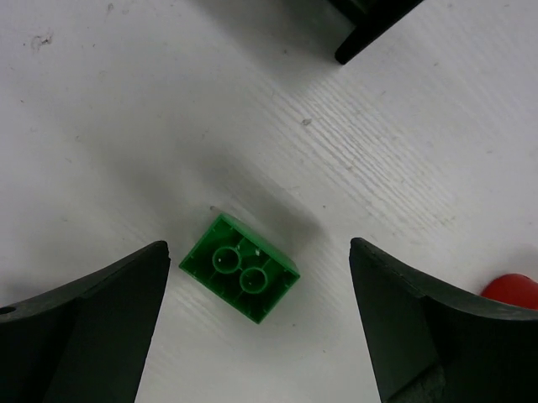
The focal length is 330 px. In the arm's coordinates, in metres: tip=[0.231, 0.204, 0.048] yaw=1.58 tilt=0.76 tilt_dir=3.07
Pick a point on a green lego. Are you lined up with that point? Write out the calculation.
Green lego: at (232, 260)
Where the gripper would land if lowered vertically: (258, 243)
Gap right in the picture ~ -0.013 m
Gap up in the picture ~ -0.009 m
Picture right, in the arm's axes = (cos(yaw), sin(yaw)) = (cos(1.58), sin(1.58)) = (-0.009, 1.000)
Picture up, in the arm's axes = (-sin(yaw), cos(yaw)) = (-1.000, -0.009)
Move = gap right * picture right + gap up * picture up = -0.013 * (-0.009, 1.000) + (-0.009) * (-1.000, -0.009) = (0.009, -0.013) m
New position = tip + move = (0.231, 0.204) + (0.009, -0.013) = (0.240, 0.191) m
Distance to move = sqrt(0.009**2 + (-0.013)**2) = 0.016 m
Lined up (within 0.02 m)? 0.016 < 0.02, so yes
